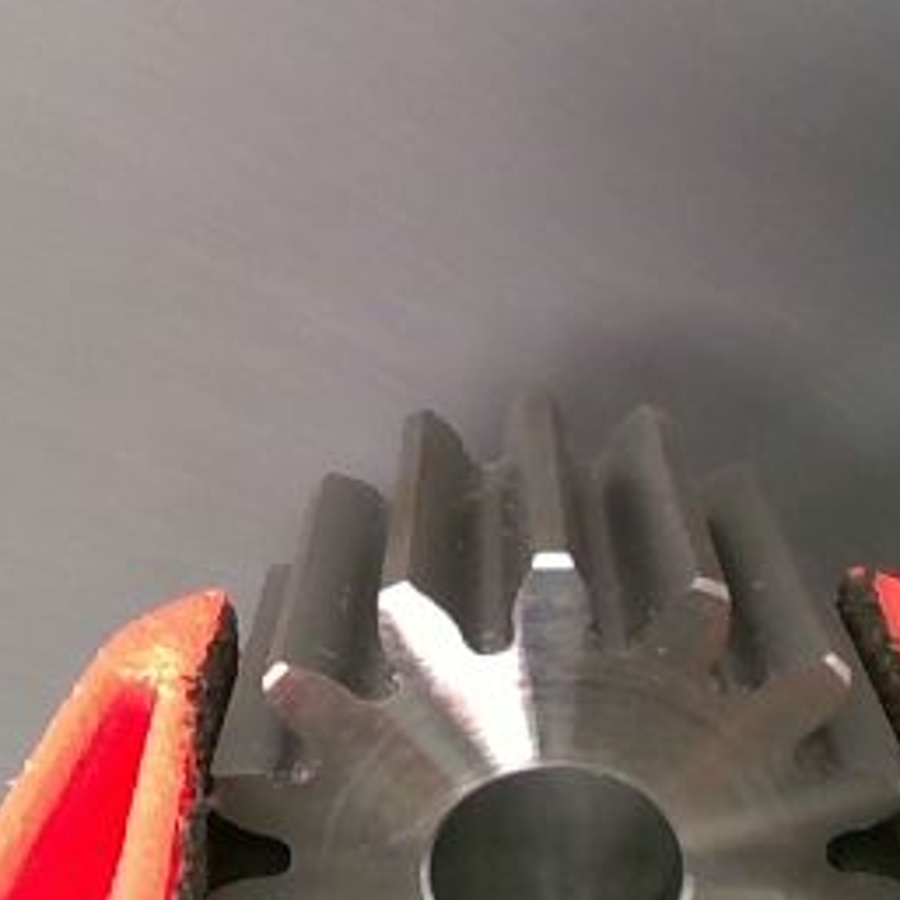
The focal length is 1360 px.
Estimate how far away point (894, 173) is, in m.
0.123
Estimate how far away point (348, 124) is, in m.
0.123
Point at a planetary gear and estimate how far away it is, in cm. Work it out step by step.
Pixel: (555, 821)
Edges: (215, 766), (898, 751)
Size in pixels = sqrt((898 - 215)^2 + (766 - 751)^2) = 683 px
Real size: about 3.9 cm
Distance = focal length * real size / size in pixels = 1360 * 3.9 / 683 = 7.8 cm
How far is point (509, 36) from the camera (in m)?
0.121
